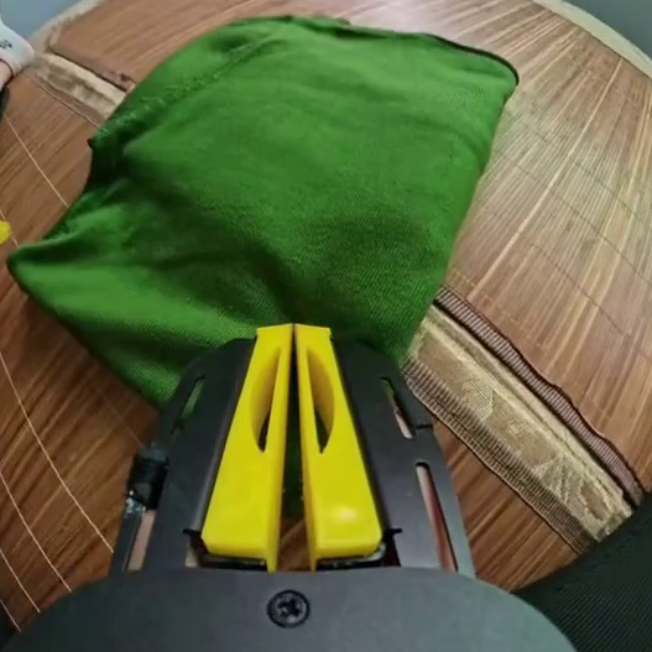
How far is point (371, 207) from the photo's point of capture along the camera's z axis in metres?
0.169

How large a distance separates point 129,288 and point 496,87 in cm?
30.2

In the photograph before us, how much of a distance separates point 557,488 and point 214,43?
1.336ft

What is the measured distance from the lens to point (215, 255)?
172 mm

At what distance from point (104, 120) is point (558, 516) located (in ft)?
1.573

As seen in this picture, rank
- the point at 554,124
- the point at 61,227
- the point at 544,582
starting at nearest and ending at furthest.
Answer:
the point at 544,582 → the point at 61,227 → the point at 554,124

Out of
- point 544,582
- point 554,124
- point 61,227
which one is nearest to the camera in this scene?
point 544,582

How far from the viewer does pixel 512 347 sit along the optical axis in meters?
0.191

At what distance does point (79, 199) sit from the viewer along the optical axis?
201 mm

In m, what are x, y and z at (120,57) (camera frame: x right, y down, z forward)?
(-0.239, -0.335, 0.300)

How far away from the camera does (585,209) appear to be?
0.229 m

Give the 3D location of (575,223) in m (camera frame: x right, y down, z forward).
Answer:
(0.193, -0.080, 0.224)

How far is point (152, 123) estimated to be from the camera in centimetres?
20.1

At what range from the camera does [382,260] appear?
0.165 metres

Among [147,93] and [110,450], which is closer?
[110,450]

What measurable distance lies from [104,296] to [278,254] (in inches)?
4.06

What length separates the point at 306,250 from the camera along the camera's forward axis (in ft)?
0.541

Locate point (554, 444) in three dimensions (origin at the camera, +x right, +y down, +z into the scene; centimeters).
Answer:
(13.7, 6.7, 17.4)

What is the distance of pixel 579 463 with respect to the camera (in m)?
0.170

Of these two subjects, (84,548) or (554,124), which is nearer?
(84,548)

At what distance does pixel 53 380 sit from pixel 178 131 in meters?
0.188

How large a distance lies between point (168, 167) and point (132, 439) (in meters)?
0.165

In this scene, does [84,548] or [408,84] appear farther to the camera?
[408,84]
